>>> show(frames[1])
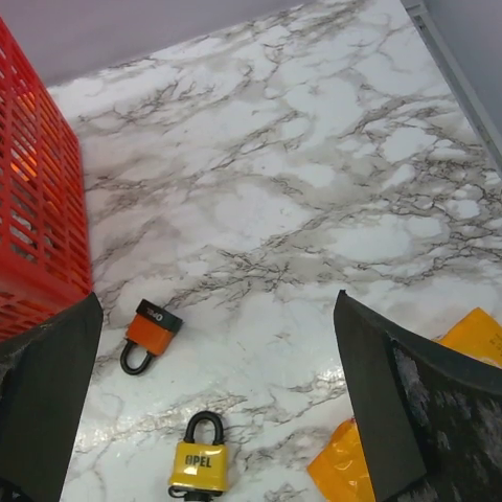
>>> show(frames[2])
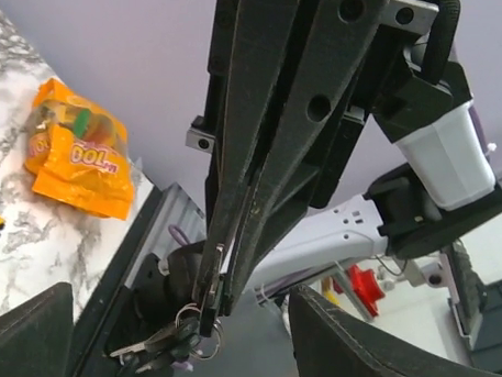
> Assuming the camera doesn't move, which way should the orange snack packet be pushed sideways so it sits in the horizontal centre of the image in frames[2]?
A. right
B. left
A. right
